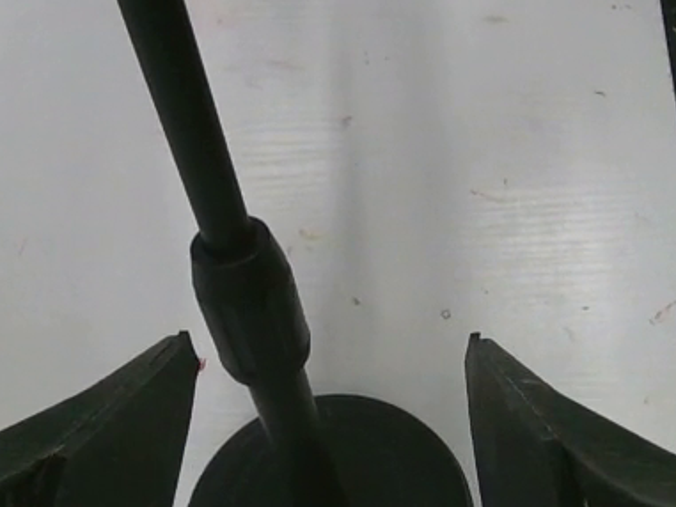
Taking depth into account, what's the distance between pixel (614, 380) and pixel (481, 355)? roughly 0.192 m
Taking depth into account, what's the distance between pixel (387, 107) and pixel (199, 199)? roughly 0.210 m
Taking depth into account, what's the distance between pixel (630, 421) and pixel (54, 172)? roughly 0.293 m
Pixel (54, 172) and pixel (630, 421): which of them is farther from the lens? pixel (54, 172)
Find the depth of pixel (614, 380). roughly 0.297 m
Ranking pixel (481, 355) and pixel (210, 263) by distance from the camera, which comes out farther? pixel (210, 263)
